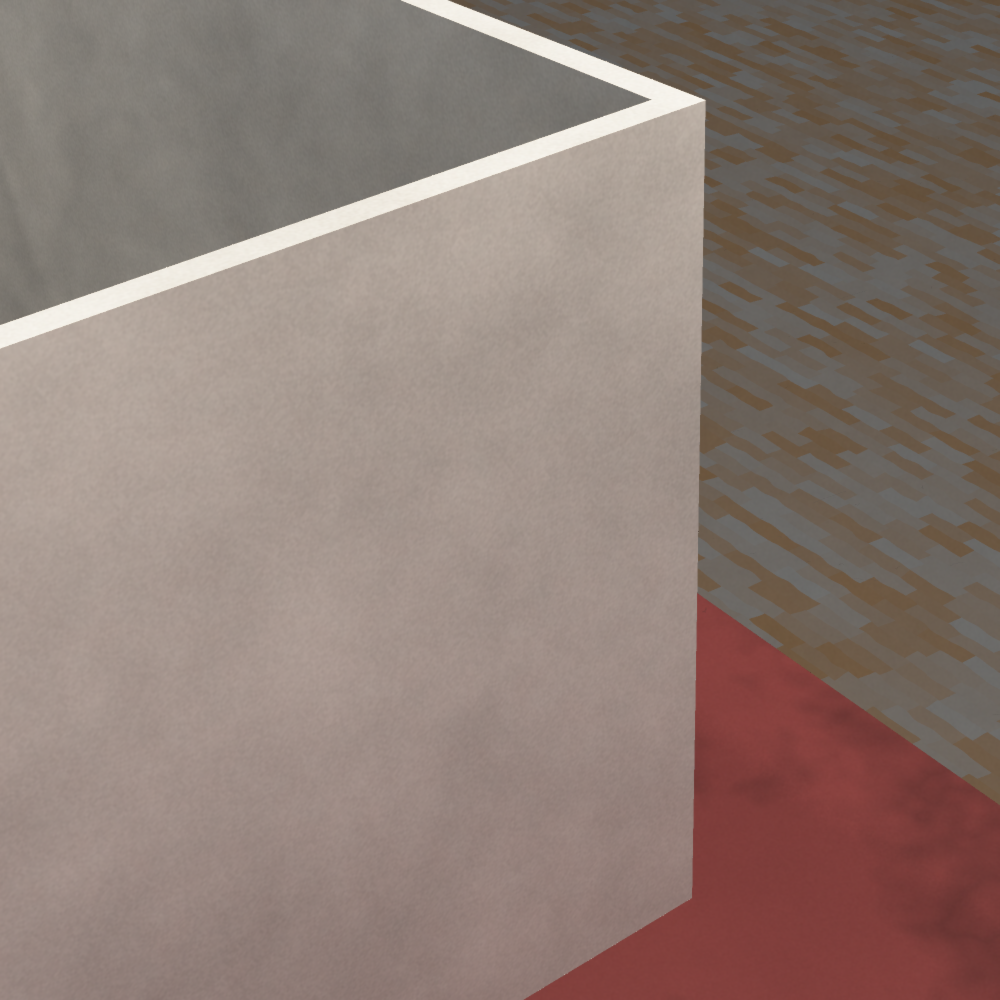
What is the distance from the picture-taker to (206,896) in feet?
1.203

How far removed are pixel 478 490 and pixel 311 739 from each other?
49 mm

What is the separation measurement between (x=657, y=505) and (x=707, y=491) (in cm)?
197.4

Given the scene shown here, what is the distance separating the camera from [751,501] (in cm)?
234.7

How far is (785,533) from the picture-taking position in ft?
7.519

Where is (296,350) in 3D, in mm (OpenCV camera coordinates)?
(-30, -22, 334)

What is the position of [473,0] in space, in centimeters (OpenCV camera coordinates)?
(-4.3, -81.7, 371.0)

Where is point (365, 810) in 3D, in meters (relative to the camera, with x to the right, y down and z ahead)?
(-0.023, 0.052, 0.383)

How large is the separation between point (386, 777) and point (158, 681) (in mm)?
56

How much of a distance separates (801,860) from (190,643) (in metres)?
0.172

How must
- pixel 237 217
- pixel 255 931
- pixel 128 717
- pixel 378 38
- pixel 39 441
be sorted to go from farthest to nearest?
pixel 237 217
pixel 378 38
pixel 255 931
pixel 128 717
pixel 39 441

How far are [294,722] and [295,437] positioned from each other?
2.01 inches

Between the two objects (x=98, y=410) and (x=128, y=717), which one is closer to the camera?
(x=98, y=410)

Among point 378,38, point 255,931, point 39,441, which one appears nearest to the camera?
point 39,441

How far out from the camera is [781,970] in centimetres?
43.8

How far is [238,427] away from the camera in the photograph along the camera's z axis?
0.332 metres

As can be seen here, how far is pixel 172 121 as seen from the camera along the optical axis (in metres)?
0.500

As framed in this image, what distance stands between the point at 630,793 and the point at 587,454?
7.9 centimetres

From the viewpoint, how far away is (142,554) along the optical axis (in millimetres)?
330

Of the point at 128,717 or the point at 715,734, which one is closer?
the point at 128,717

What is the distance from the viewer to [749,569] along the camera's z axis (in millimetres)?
2237

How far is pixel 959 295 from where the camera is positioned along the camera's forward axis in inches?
107.76

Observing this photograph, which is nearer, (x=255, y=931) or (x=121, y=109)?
(x=255, y=931)
